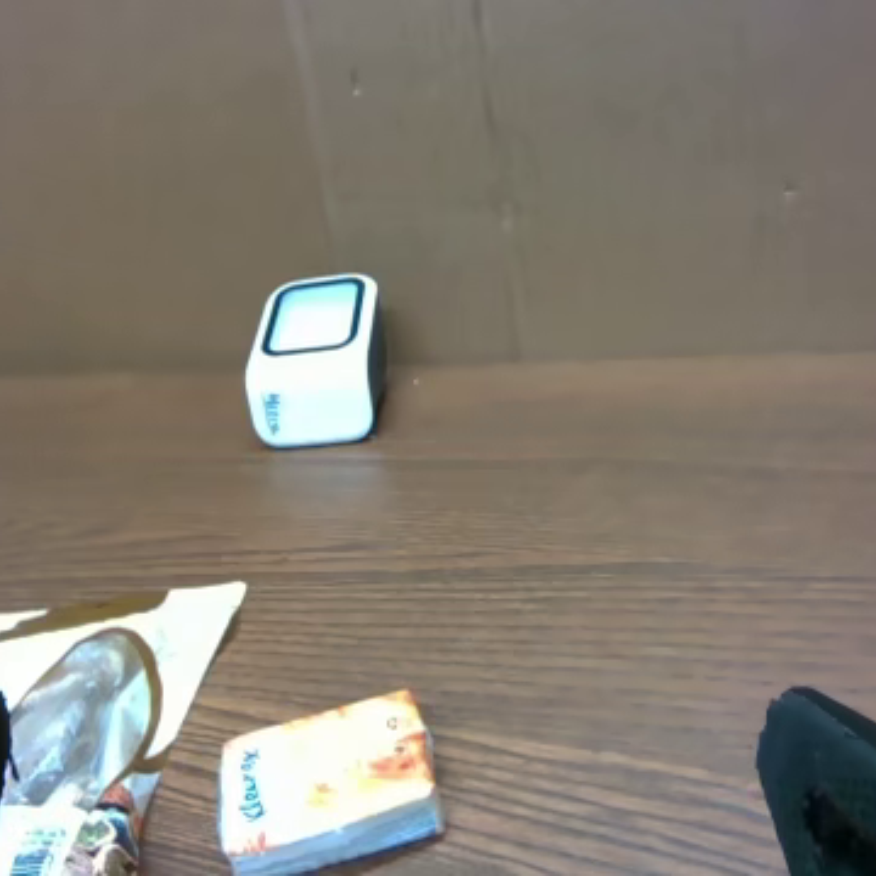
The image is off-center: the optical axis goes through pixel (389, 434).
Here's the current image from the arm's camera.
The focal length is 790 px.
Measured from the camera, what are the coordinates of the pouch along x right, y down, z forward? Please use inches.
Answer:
(-5.6, 5.0, 14.3)
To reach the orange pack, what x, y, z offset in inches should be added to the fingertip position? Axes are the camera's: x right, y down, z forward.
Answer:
(-0.7, 3.5, 7.3)
